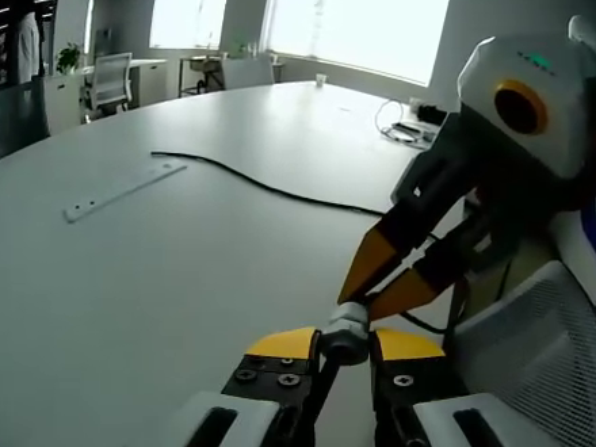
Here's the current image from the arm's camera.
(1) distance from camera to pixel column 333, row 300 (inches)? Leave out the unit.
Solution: 13.6
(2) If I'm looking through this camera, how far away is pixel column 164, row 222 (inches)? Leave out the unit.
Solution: 16.9
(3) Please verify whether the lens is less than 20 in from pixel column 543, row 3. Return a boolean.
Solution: False
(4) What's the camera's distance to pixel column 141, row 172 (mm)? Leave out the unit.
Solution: 550
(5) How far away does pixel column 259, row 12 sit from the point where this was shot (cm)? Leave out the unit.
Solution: 241.7
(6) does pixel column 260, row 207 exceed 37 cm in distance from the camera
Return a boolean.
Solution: True
